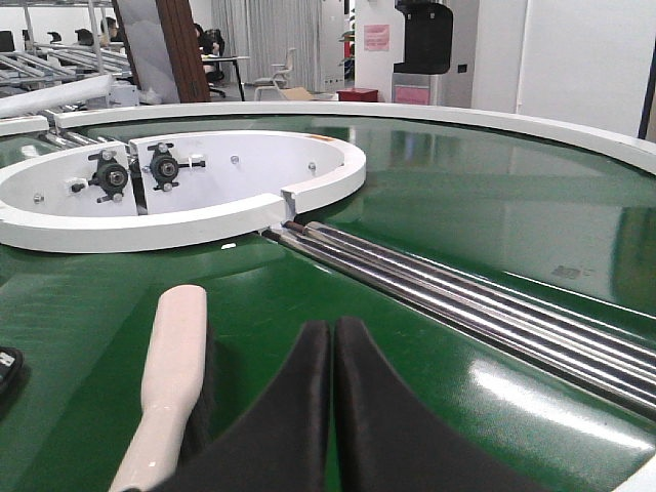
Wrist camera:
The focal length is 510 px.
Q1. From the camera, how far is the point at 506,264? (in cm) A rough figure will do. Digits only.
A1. 57

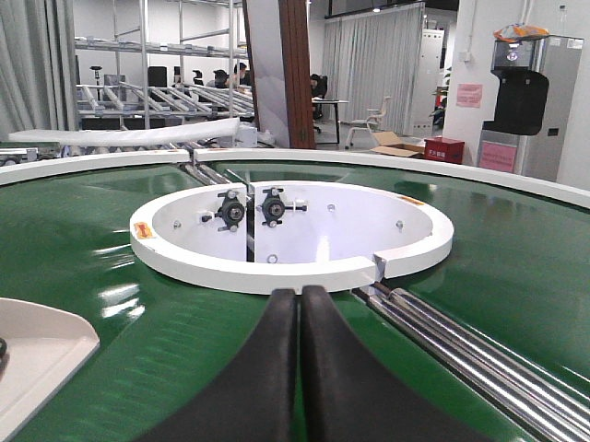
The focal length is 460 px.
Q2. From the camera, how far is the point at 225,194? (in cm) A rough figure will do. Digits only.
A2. 111

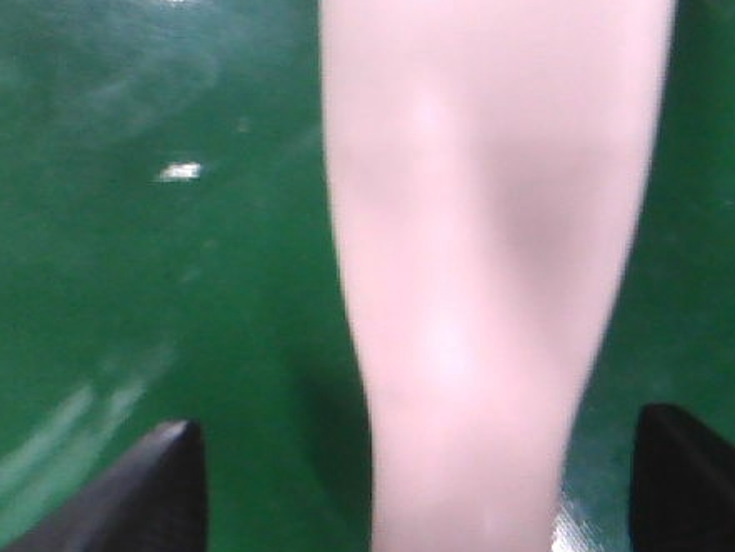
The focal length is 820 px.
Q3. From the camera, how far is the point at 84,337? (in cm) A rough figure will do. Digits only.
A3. 17

